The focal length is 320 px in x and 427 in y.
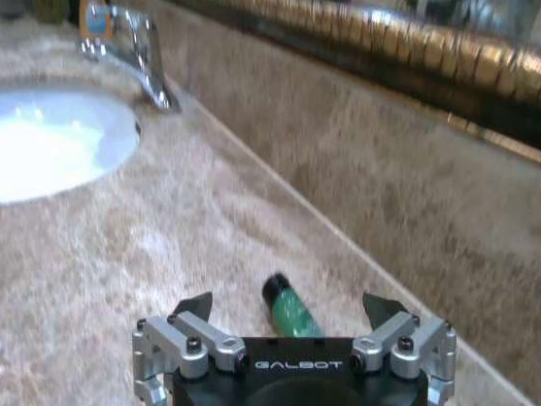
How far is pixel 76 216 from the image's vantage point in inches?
13.47

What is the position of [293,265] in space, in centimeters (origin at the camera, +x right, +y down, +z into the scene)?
(2.3, 4.8, 32.0)

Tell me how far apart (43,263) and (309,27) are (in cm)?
31.4

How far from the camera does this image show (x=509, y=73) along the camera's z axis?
203 millimetres

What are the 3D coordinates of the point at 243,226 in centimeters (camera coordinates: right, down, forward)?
(-3.1, 2.0, 35.8)

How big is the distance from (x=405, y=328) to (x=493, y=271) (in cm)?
14.2

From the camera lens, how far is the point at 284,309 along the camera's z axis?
9.65 inches

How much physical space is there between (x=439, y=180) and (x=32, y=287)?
0.349 m

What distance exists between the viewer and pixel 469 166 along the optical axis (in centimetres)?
24.2

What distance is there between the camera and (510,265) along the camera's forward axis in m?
0.229

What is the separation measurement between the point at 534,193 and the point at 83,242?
379 millimetres

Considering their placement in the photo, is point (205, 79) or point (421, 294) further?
point (205, 79)

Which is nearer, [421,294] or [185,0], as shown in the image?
[421,294]

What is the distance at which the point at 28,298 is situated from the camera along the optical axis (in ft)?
0.847

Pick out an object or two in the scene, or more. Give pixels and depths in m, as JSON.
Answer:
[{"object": "dark cap", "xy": [275, 287], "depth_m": 0.259}, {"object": "chrome tap", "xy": [138, 51], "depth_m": 0.585}]

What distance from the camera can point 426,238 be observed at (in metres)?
0.279

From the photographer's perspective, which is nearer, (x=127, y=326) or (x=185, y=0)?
(x=127, y=326)

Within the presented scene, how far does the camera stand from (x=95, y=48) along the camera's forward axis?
21.72 inches
